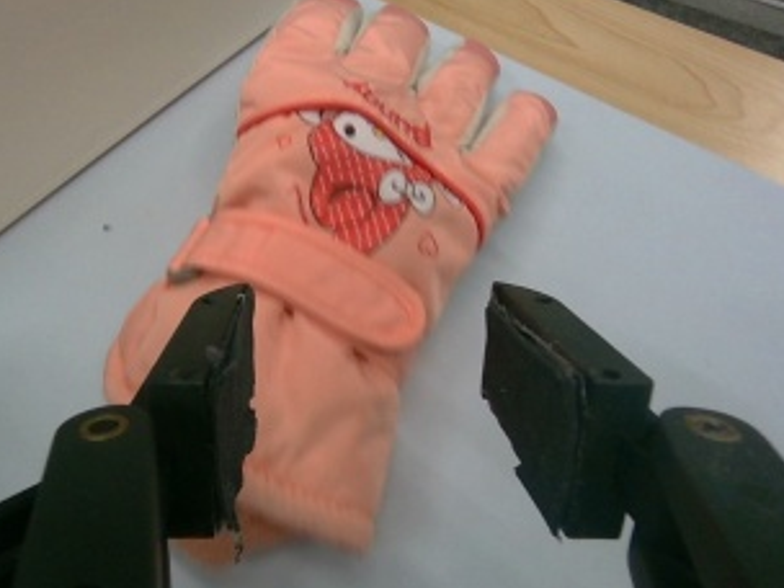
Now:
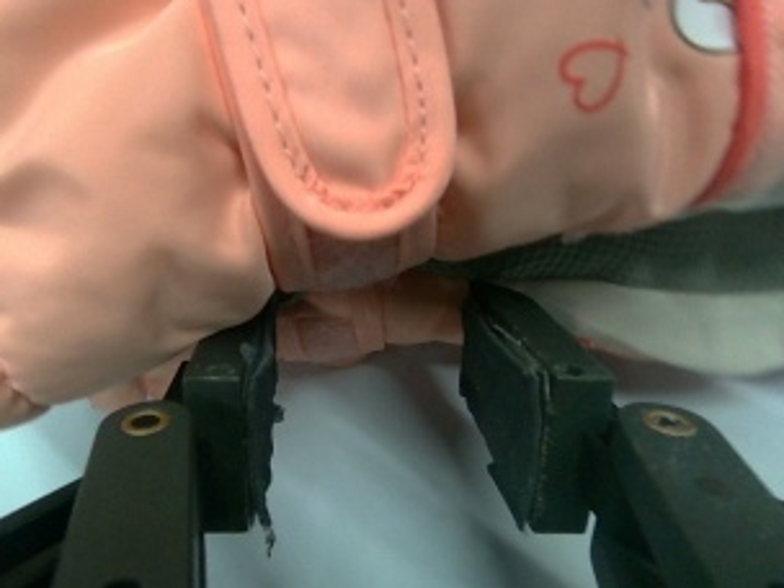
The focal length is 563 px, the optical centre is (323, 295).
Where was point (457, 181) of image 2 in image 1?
moved
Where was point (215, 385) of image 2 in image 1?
on the gripper
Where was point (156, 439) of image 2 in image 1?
on the gripper
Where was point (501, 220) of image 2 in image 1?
moved
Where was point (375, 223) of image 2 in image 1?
moved
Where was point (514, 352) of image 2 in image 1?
on the gripper
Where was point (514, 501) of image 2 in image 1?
on the gripper
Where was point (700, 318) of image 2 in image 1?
out of view
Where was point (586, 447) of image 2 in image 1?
on the gripper
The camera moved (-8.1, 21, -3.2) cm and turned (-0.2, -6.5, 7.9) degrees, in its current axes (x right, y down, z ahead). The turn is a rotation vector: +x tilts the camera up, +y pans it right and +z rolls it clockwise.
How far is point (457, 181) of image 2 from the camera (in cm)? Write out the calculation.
Match in image 1: it moved, so can't triangulate
Estimated depth ≈ 7.0 cm
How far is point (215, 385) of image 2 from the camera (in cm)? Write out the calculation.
Match in image 1: it moves with the camera, so can't triangulate
Estimated depth ≈ 7.1 cm
